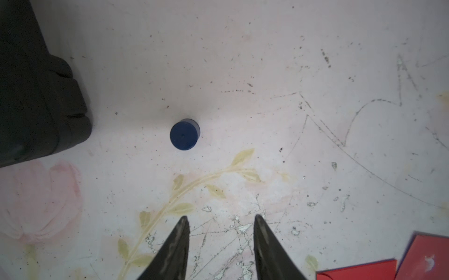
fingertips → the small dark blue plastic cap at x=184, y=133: 7.5 cm.
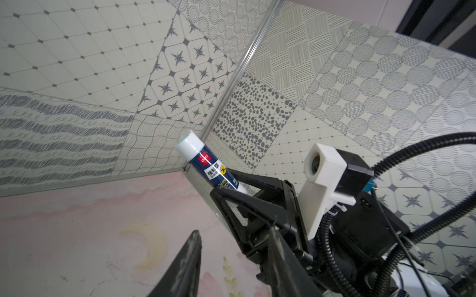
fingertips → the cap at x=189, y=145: 9.3 cm.
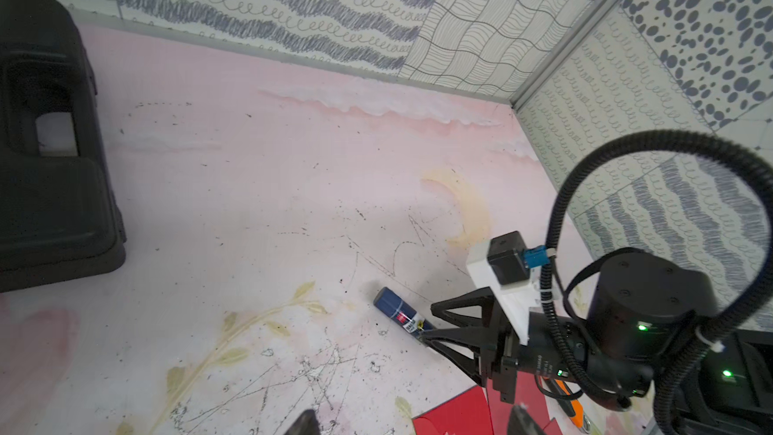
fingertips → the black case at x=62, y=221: 27.2 cm.
